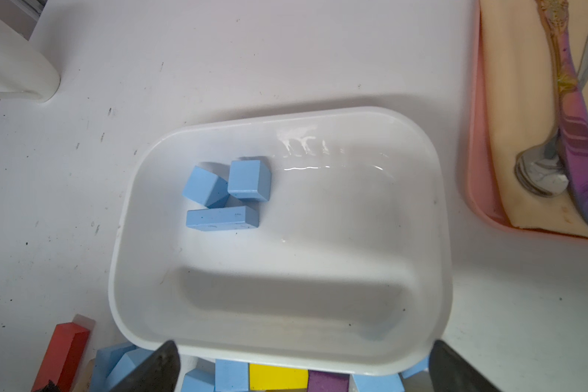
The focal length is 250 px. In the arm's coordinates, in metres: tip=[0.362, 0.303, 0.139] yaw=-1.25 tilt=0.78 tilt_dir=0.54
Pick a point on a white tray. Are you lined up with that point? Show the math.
White tray: at (324, 291)
Going straight down, the gripper lands at: (336, 320)
Gap right in the picture ≈ -0.010 m
Gap up in the picture ≈ 0.022 m
Picture right, in the arm's axes = (cos(yaw), sin(yaw)) = (cos(-1.25), sin(-1.25)) = (0.315, -0.949)
Picture up, in the arm's axes = (-sin(yaw), cos(yaw)) = (0.949, 0.315)
Move = gap right × picture right + gap up × picture up = -0.010 × (0.315, -0.949) + 0.022 × (0.949, 0.315) = (0.018, 0.016) m
New position = tip + move = (0.362, 0.303) + (0.018, 0.016) = (0.380, 0.319) m
Length of the move = √(0.018² + 0.016²) = 0.024 m
Lined up (within 0.02 m)? 0.024 ≥ 0.02, so no
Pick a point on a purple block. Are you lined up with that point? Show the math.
Purple block: at (327, 390)
Going straight down, the gripper lands at: (336, 320)
Gap right in the picture ≈ -0.006 m
Gap up in the picture ≈ -0.041 m
Picture right, in the arm's axes = (cos(yaw), sin(yaw)) = (cos(-1.25), sin(-1.25)) = (0.315, -0.949)
Picture up, in the arm's axes = (-sin(yaw), cos(yaw)) = (0.949, 0.315)
Move = gap right × picture right + gap up × picture up = -0.006 × (0.315, -0.949) + (-0.041) × (0.949, 0.315) = (-0.041, -0.007) m
New position = tip + move = (0.362, 0.303) + (-0.041, -0.007) = (0.321, 0.296) m
Length of the move = √((-0.041)² + (-0.007)²) = 0.042 m
Lined up (within 0.02 m)? 0.042 ≥ 0.02, so no
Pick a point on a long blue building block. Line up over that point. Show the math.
Long blue building block: at (228, 218)
Going straight down, the gripper lands at: (336, 320)
Gap right in the picture ≈ -0.091 m
Gap up in the picture ≈ 0.080 m
Picture right, in the arm's axes = (cos(yaw), sin(yaw)) = (cos(-1.25), sin(-1.25)) = (0.315, -0.949)
Picture up, in the arm's axes = (-sin(yaw), cos(yaw)) = (0.949, 0.315)
Move = gap right × picture right + gap up × picture up = -0.091 × (0.315, -0.949) + 0.080 × (0.949, 0.315) = (0.047, 0.112) m
New position = tip + move = (0.362, 0.303) + (0.047, 0.112) = (0.409, 0.415) m
Length of the move = √(0.047² + 0.112²) = 0.121 m
Already lined up (within 0.02 m)? 0.121 ≥ 0.02, so no
